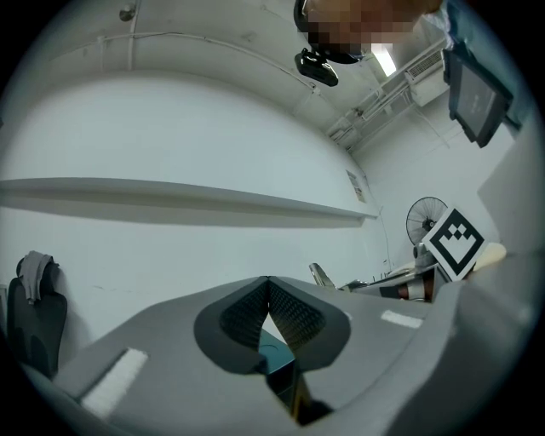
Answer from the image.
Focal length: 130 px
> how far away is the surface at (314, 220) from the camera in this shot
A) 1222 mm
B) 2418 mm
A) 1222 mm
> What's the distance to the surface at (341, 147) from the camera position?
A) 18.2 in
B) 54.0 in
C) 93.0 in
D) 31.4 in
C) 93.0 in
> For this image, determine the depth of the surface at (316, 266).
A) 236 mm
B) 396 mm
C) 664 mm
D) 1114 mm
A) 236 mm
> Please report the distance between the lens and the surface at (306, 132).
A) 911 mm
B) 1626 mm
B) 1626 mm
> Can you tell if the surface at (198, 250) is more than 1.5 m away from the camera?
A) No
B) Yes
A) No
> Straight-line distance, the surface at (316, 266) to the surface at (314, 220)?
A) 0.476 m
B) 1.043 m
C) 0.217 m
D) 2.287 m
B) 1.043 m
